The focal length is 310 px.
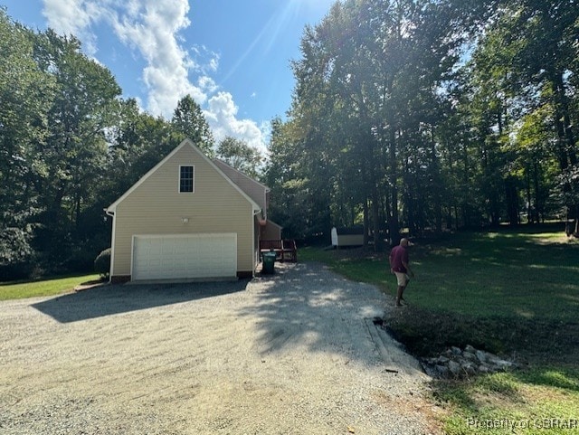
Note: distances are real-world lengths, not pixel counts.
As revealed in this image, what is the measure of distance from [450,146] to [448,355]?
30660mm

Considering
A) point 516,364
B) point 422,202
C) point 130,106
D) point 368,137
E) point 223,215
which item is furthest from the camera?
point 130,106

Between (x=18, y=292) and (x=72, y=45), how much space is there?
77.4 ft

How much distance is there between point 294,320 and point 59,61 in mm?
30307

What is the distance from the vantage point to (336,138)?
832 inches

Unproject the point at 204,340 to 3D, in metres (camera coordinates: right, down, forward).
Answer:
(-1.65, 2.40, 5.96)

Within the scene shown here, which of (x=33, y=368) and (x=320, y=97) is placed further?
(x=320, y=97)

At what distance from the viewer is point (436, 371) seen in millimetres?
4918

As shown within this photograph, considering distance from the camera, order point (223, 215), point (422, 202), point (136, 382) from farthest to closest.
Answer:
point (422, 202)
point (223, 215)
point (136, 382)

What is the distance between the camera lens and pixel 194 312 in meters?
8.30

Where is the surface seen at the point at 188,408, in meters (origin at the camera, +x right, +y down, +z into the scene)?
(-1.15, 2.17, 3.48)

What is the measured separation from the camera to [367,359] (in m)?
5.00

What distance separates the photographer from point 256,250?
18.1 meters

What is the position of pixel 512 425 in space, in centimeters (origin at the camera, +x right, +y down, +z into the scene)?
(221, 206, 303)

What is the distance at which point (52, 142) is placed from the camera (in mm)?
24078

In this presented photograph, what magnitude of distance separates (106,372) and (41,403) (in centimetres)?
94

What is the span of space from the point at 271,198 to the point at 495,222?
78.6ft

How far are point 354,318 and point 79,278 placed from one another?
16152 millimetres

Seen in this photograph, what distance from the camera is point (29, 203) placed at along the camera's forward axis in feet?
69.4

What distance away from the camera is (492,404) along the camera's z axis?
11.5ft

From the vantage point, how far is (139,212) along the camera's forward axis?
44.5 ft

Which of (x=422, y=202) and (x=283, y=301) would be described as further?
(x=422, y=202)

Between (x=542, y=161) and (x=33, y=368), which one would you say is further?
(x=542, y=161)
